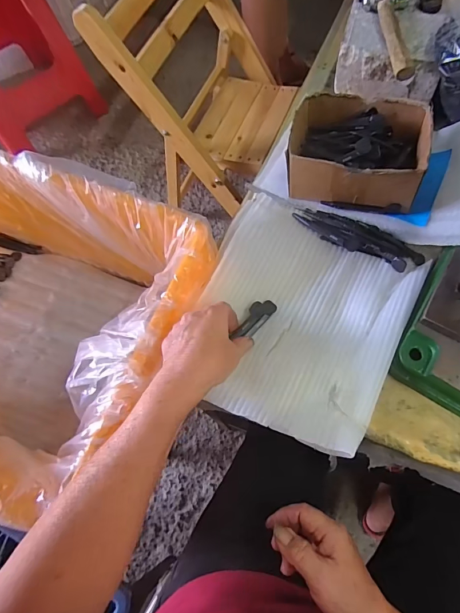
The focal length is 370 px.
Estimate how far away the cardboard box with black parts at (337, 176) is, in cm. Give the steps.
Edge pixels: (286, 153), (430, 152)
True size ≈ 18.6 cm
Size in the image = sqrt((430 - 286)^2 + (153 - 152)^2) = 144 px
Depth = focal length * true size / size in the image = 370 * 18.6 / 144 = 47.8 cm
